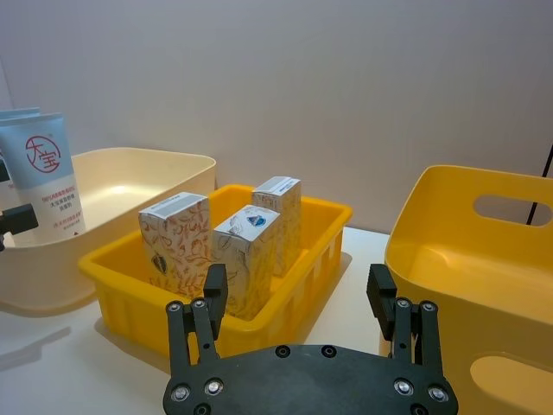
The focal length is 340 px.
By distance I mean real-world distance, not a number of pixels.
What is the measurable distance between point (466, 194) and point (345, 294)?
0.201m

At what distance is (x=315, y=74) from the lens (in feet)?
1.526

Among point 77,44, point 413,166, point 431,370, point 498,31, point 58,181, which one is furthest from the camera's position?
point 77,44

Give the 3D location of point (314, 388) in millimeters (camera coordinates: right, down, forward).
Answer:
(11, 58, 108)

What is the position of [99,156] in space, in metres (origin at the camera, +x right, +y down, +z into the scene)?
(-0.325, -0.093, 0.614)

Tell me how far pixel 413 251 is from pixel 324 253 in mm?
158

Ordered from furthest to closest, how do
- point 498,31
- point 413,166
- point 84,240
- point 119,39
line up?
1. point 119,39
2. point 413,166
3. point 498,31
4. point 84,240

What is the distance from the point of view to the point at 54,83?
0.663 meters

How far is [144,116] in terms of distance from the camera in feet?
1.982

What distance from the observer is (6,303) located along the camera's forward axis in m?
0.338

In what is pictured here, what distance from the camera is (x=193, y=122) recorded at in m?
0.569

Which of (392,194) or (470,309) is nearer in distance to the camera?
(470,309)

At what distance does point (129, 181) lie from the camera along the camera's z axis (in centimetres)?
64.3

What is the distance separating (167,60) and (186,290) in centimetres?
39.4

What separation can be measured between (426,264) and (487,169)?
0.144 m

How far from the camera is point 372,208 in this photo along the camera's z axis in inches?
19.84

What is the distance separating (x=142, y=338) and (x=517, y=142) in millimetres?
462

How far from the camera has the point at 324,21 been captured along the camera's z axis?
1.434 ft

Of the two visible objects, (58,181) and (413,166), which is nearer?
(58,181)

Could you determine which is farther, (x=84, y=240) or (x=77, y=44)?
(x=77, y=44)

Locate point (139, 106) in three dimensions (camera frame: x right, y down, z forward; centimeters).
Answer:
(-24.7, -17.9, 60.1)

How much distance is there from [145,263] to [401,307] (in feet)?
0.894

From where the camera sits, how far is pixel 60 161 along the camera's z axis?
342 millimetres
